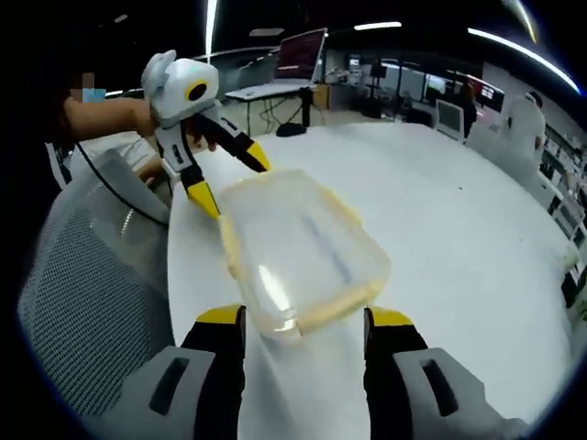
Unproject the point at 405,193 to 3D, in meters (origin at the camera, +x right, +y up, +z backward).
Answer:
(0.192, 0.053, -0.319)

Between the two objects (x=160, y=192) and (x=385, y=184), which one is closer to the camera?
(x=385, y=184)

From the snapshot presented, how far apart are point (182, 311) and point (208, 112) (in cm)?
23.6

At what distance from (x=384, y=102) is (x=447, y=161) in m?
4.528

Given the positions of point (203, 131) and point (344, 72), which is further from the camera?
point (344, 72)

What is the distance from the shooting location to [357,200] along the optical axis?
0.303 m

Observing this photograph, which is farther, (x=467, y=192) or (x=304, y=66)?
(x=304, y=66)

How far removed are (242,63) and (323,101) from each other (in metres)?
2.515

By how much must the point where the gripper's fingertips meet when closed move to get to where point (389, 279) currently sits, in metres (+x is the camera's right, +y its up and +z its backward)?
(0.087, -0.008, -0.067)

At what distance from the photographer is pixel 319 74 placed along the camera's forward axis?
13.570 ft

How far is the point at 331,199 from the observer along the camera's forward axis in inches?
7.59

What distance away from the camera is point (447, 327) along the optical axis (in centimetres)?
14.2

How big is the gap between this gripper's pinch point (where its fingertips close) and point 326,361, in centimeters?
6.8

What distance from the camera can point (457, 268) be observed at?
195 mm

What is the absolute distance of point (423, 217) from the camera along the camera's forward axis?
0.885 feet

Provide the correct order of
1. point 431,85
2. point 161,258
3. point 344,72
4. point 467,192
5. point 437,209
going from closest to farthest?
point 161,258, point 437,209, point 467,192, point 431,85, point 344,72

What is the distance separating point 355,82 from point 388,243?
5270 millimetres

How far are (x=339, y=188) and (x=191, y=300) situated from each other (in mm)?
282

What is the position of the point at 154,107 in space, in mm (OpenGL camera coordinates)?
(-158, 124, -137)

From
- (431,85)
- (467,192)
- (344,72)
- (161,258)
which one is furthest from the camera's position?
(344,72)

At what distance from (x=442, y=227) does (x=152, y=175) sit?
0.886 metres

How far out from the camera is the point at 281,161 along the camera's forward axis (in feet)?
1.350

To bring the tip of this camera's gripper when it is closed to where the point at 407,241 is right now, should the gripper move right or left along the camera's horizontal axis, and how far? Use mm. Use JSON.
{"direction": "right", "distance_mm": 133}

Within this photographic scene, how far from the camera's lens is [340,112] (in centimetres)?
413.3

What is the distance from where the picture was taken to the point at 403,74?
3.009 metres

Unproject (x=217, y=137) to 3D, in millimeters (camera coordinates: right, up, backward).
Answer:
(-106, 109, -214)

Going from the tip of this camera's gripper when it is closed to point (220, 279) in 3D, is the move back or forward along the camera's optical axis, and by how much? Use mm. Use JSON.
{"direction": "forward", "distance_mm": 75}
